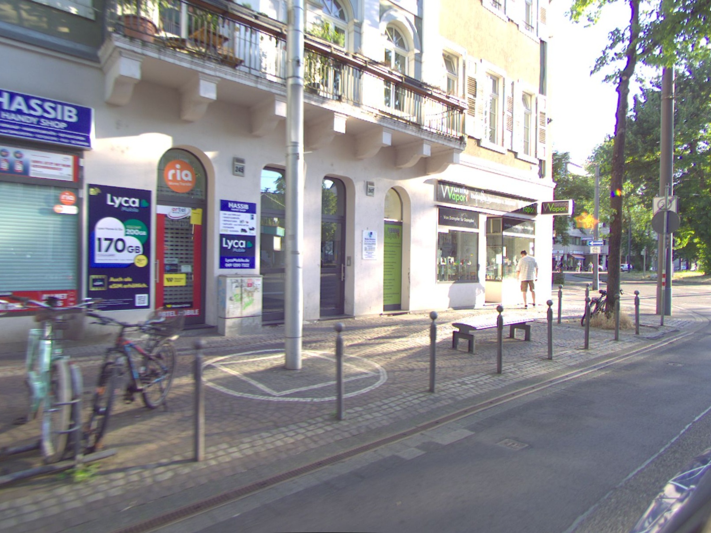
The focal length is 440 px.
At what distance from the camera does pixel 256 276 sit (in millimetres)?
8554

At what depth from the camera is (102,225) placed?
6953mm

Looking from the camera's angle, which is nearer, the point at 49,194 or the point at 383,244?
the point at 49,194

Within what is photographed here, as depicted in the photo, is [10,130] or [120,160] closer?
[10,130]

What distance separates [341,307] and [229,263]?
3.33 metres

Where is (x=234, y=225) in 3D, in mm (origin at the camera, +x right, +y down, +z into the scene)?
(-2376, -773, 8553)

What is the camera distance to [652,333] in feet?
32.7

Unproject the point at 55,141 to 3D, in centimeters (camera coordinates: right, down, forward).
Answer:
(-459, -184, 645)

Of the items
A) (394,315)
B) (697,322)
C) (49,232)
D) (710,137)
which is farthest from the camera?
(710,137)

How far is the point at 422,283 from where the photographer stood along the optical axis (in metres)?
12.5

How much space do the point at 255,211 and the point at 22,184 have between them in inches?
154

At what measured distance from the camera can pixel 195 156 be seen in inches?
334

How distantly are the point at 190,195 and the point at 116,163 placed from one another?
1.47 meters

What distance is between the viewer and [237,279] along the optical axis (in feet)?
27.0

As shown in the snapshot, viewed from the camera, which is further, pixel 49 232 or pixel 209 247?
pixel 209 247

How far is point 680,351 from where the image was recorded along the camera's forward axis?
328 inches

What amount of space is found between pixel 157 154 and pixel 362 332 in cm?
512

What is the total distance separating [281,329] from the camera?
8706 millimetres

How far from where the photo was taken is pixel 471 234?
14.7 meters

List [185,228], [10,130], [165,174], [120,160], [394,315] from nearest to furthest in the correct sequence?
[10,130], [120,160], [165,174], [185,228], [394,315]

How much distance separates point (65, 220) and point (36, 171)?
0.79 metres

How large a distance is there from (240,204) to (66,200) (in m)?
3.03

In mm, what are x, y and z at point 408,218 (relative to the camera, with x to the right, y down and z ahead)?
(1440, -1279, 12212)
